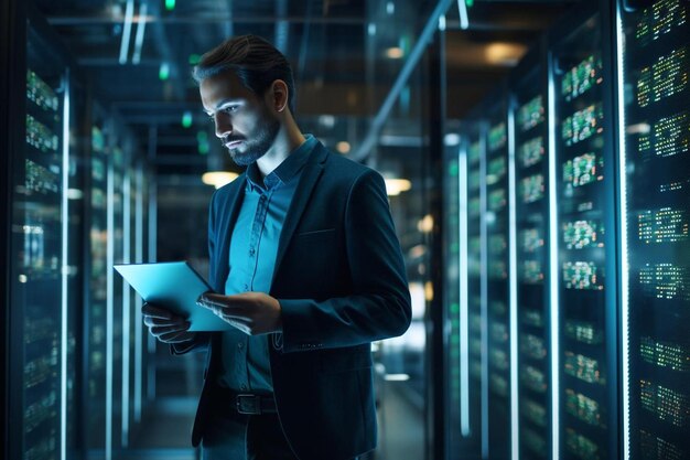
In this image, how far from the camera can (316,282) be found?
1505 millimetres

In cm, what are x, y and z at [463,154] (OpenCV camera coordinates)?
(87, -55, 550)

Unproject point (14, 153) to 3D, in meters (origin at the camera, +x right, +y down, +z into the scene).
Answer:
(-1.15, -0.26, 2.60)

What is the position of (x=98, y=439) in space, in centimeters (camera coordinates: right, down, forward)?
(-155, 132, 471)

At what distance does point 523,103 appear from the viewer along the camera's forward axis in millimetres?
3824

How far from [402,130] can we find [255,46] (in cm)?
441

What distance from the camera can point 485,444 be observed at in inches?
194

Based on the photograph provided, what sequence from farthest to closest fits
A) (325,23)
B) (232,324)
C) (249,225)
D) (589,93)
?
(325,23)
(589,93)
(249,225)
(232,324)

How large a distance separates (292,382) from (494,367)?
11.2ft

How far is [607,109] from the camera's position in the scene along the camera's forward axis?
92.2 inches

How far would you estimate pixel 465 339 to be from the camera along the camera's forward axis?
5375mm

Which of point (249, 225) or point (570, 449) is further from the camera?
point (570, 449)

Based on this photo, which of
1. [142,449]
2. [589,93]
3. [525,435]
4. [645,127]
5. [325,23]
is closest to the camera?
[645,127]

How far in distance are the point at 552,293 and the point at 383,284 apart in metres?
1.81

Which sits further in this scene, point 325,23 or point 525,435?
point 325,23

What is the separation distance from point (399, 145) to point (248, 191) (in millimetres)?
4589

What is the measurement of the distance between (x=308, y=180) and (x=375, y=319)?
33 cm

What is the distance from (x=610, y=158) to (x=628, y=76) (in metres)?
0.25

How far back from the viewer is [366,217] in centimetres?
149

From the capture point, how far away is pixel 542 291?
338 cm

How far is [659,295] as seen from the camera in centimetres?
206

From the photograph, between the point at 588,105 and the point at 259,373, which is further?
the point at 588,105

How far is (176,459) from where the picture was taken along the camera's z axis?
5703 millimetres
